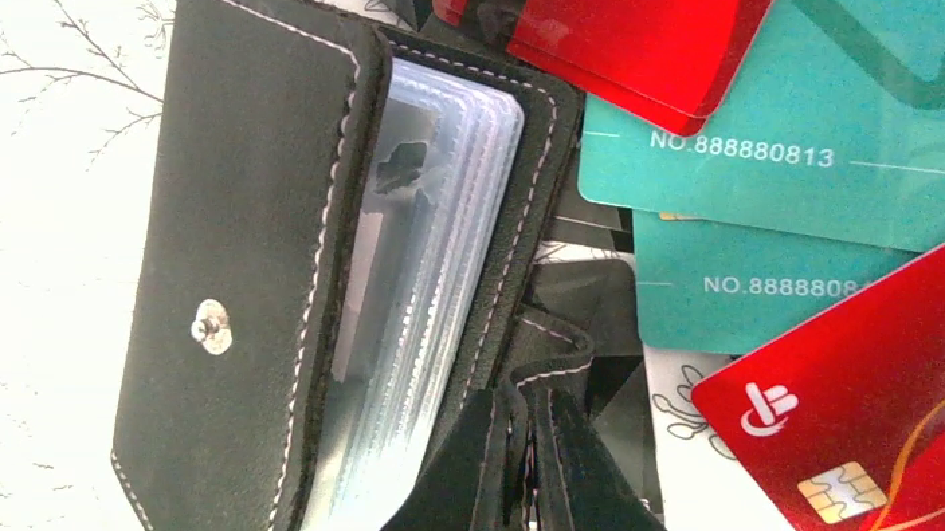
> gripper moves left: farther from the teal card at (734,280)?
yes
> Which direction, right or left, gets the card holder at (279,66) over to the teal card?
right
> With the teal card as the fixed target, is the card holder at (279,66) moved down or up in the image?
down
